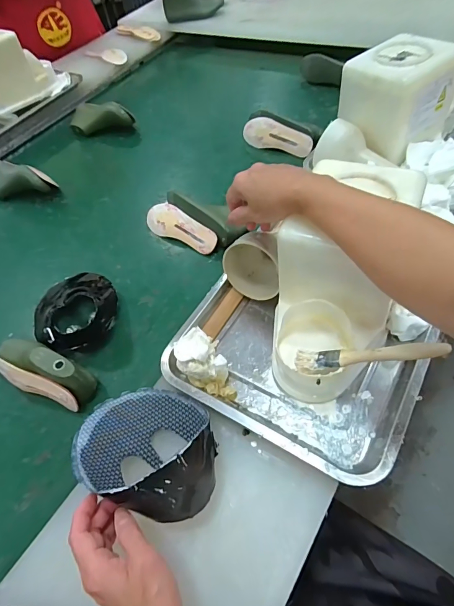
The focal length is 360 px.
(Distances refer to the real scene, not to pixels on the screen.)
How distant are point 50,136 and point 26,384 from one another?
31.62 inches

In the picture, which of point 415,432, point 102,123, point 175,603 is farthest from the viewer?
point 415,432

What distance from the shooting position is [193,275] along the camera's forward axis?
638mm

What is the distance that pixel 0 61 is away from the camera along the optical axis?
908 millimetres

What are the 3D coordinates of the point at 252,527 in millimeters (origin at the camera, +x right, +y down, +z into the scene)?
(26, 230, 372)

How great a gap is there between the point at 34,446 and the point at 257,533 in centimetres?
32.7

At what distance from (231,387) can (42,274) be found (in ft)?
1.497

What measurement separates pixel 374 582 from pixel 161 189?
0.766m

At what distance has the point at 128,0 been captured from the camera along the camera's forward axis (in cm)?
197.4

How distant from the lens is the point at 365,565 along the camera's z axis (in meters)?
0.425

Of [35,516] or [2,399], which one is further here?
[2,399]

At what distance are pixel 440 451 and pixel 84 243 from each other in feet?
3.740

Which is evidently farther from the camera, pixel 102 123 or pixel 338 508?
pixel 102 123

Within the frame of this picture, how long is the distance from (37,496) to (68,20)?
137.0 centimetres

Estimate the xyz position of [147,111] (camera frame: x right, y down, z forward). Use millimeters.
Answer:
(-218, -522, 990)

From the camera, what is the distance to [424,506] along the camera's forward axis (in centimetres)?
100.3

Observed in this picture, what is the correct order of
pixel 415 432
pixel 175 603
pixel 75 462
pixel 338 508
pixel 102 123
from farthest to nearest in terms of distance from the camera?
pixel 415 432 → pixel 102 123 → pixel 338 508 → pixel 75 462 → pixel 175 603

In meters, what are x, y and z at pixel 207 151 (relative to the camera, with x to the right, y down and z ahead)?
(-0.048, -0.371, 0.886)

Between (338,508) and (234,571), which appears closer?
(234,571)

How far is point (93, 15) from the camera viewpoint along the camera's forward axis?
4.085ft

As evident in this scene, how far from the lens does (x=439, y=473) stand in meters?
1.047

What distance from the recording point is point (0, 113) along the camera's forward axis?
954 mm

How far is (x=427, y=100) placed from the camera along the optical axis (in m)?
0.579
